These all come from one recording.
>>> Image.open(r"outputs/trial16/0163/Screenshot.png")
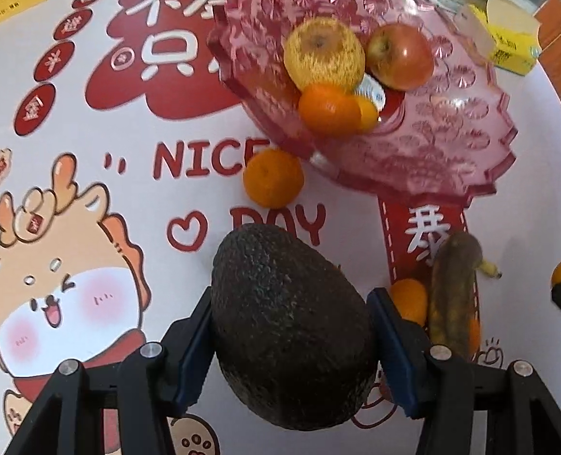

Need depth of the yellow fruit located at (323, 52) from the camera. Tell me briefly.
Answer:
That's 19.3 cm.
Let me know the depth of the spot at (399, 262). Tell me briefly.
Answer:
22.3 cm from the camera.
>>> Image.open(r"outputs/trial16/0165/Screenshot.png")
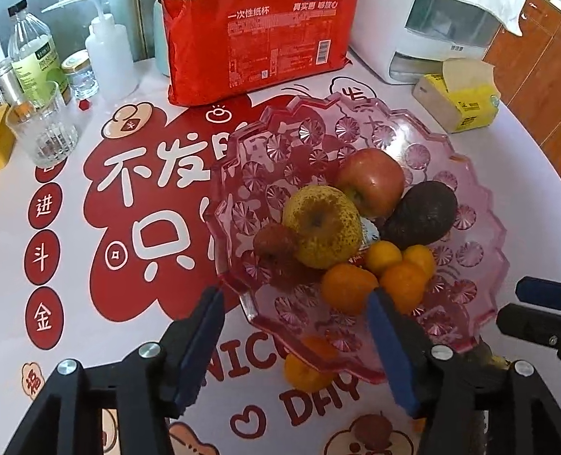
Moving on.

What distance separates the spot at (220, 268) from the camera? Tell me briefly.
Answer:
It's 19.1 cm away.
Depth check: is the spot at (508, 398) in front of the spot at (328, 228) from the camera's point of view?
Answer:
Yep.
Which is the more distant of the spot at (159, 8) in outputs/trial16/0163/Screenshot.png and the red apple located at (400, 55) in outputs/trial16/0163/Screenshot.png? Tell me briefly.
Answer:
The spot at (159, 8) in outputs/trial16/0163/Screenshot.png lies farther out.
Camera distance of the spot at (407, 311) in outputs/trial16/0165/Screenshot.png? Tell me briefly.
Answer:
Close to 21.8 cm.
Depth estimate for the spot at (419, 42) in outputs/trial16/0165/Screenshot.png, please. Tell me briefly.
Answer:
Somewhere near 34.2 cm.
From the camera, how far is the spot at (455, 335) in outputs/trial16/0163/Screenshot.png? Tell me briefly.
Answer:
Estimated at 15.4 cm.
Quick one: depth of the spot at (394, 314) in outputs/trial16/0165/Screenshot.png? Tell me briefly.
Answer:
9.6 cm.
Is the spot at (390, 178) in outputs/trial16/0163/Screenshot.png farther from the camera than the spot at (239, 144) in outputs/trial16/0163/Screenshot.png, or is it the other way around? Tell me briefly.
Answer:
It would be the spot at (239, 144) in outputs/trial16/0163/Screenshot.png.
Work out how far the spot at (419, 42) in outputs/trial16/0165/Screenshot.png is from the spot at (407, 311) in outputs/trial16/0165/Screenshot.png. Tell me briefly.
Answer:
They're about 37.7 cm apart.
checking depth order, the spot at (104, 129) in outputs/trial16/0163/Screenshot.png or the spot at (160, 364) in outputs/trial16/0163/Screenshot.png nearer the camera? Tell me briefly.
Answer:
The spot at (160, 364) in outputs/trial16/0163/Screenshot.png, I think.
